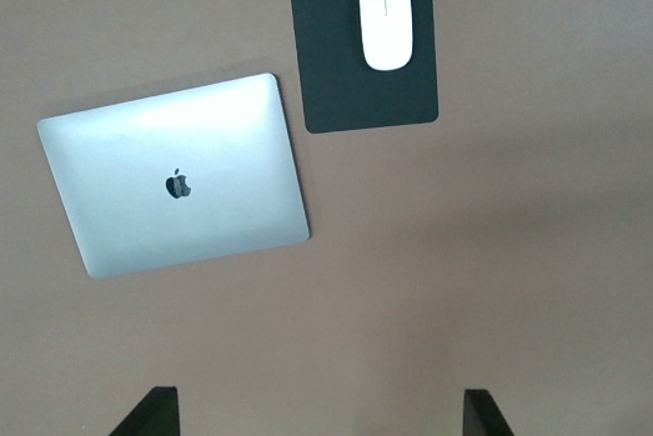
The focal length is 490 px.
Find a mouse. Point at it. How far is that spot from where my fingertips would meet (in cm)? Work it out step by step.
Where the fingertips would meet: at (320, 414), depth ≈ 16.4 cm
Mouse: at (386, 18), depth ≈ 54.5 cm
Forward = object depth − fingertip depth = 54.5 − 16.4 = 38.1 cm
Right of the fingertips ≈ 5.0 cm
Down from the fingertips ≈ -30.3 cm
Total distance = √(forward² + right² + down²) = √(38.1² + 5.0² + (-30.3)²) = 48.9 cm
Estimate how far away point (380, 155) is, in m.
0.607
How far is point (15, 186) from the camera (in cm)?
61.6
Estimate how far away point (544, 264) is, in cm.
64.3
